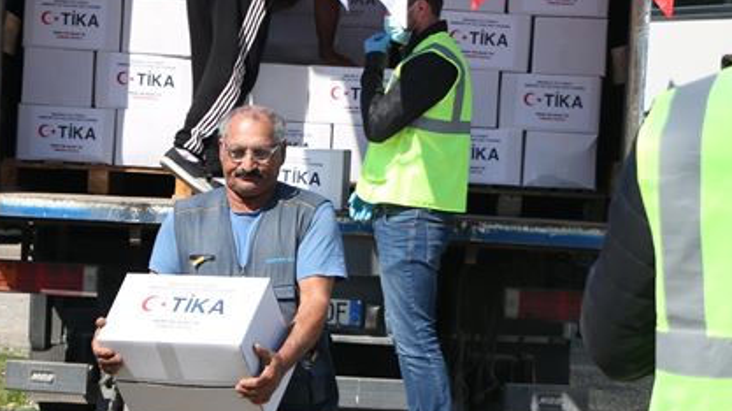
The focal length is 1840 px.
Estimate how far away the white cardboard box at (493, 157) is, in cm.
927.3
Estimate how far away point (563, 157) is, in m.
9.289
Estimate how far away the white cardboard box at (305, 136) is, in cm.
907.8
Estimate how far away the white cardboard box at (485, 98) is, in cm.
923.4
